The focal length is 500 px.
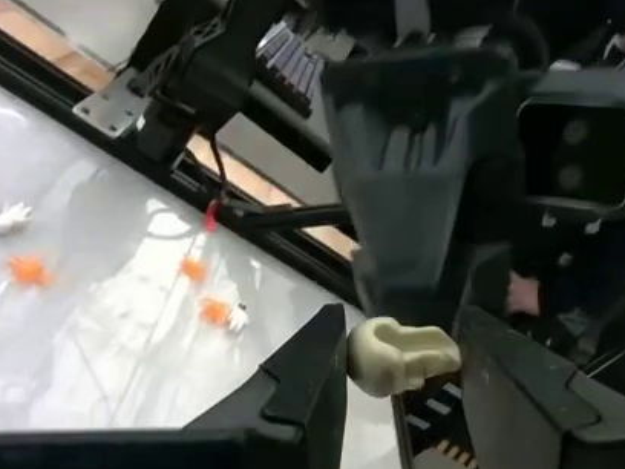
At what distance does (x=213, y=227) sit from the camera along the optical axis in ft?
1.880

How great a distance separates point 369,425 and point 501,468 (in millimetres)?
453

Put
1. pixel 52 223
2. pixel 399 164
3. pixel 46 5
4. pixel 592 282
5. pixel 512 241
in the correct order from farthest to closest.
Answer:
pixel 46 5 > pixel 592 282 > pixel 52 223 > pixel 512 241 > pixel 399 164

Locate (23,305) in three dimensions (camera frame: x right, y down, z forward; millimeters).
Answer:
(-196, 49, 355)

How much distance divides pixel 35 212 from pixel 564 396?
1.461 ft

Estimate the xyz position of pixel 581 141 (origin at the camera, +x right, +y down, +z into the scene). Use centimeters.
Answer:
(9.9, -3.4, 17.4)

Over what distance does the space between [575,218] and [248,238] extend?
1.473 feet

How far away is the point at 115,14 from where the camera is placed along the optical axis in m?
2.961

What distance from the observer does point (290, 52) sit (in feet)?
3.380

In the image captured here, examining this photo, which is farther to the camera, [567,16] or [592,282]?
[592,282]

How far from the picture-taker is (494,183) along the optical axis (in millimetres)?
175

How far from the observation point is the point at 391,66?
0.144 m

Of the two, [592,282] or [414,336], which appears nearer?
[414,336]

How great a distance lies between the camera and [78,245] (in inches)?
16.82

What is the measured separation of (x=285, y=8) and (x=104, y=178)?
248 mm

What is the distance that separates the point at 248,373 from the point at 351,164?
34.4 cm

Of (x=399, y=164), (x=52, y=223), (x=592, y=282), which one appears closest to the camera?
(x=399, y=164)

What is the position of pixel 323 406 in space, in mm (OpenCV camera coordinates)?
(2, 22, 64)

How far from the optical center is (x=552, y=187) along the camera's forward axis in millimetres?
188

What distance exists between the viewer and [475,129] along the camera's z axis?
0.140 m

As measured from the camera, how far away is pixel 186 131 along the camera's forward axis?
56.2 cm

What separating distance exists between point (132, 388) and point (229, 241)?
240 mm
